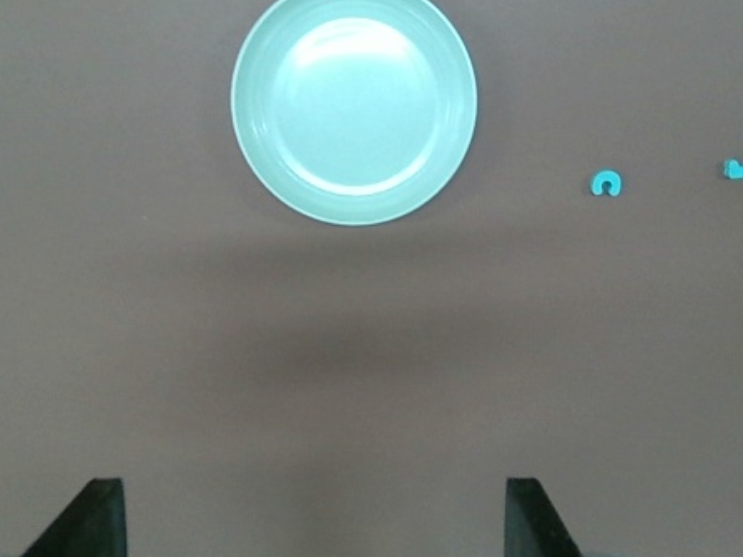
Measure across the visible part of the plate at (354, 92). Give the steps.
True span: about 19.7 cm
Edge pixels: (231, 100), (476, 100)
Apparent span = 476 - 231 = 245 px
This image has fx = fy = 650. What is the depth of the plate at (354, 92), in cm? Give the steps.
Depth = focal length * true span / apparent span = 650 * 19.7 / 245 = 52.3 cm
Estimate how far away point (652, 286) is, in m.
0.576
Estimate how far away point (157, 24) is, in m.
0.526
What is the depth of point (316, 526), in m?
0.633
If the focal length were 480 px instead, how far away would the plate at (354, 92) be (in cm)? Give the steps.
Depth = focal length * true span / apparent span = 480 * 19.7 / 245 = 38.6 cm
